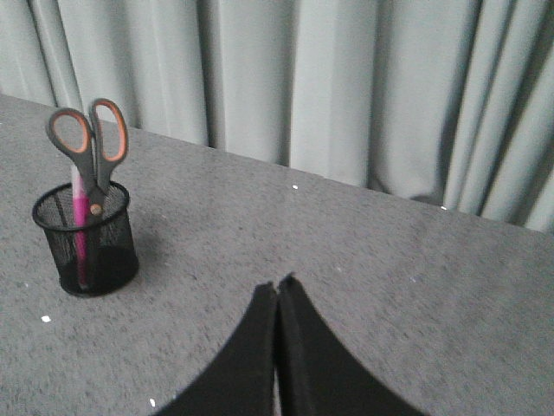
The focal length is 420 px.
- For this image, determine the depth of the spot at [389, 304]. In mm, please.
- 455 mm.
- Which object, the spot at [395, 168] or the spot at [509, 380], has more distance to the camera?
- The spot at [395, 168].
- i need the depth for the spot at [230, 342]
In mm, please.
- 82 mm.
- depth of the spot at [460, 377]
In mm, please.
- 387 mm.
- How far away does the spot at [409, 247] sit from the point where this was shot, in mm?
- 533 mm.
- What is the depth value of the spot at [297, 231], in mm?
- 549 mm.
